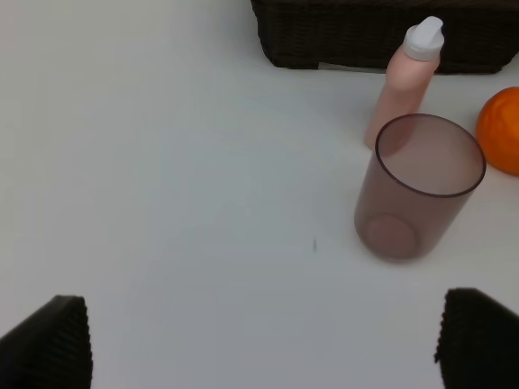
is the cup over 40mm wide Yes.
